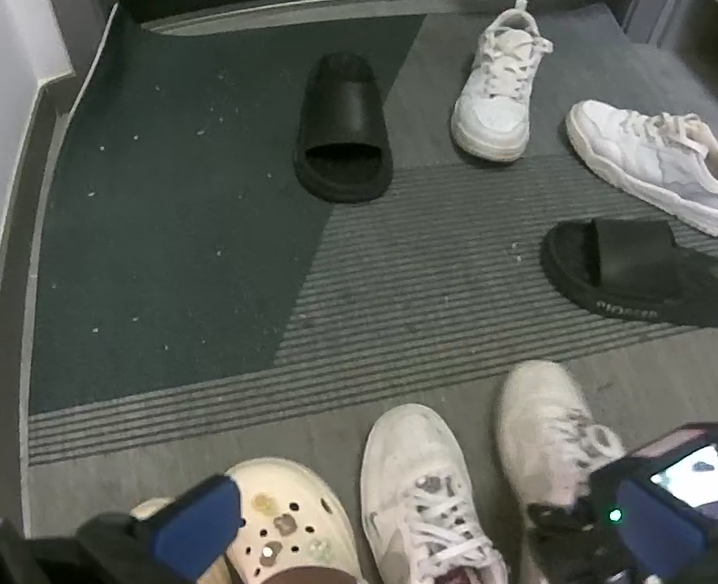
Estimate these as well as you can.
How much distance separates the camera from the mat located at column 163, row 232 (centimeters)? Approximately 69.7 centimeters.
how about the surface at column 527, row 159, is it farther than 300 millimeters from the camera Yes.
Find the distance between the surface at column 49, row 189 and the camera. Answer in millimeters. Approximately 726 millimeters.
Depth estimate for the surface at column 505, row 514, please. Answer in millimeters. Approximately 523 millimeters.
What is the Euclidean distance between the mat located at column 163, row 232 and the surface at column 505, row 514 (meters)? Approximately 0.510 meters.
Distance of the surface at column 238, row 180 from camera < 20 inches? No.
